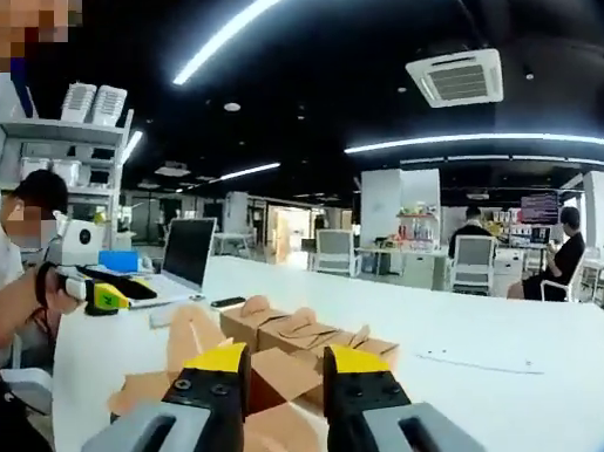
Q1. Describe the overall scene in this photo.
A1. This is an open office with a black ceiling, strip lights and white desks. In front of the gripper is a white table with brown cardboard boxes and a laptop, and a person on the left holds a device with yellow and black parts. Two more people sit at desks in the background.

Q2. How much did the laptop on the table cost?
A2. Can't tell from the photo.

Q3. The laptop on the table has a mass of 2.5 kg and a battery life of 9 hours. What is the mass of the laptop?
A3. The laptop has a mass of 2.5 kg.

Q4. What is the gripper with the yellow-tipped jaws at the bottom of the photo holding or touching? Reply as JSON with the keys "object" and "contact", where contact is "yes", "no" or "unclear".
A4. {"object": "brown cardboard between the jaws", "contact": "unclear"}

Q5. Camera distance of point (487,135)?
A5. 263 cm

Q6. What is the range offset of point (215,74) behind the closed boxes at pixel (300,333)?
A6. 193 cm

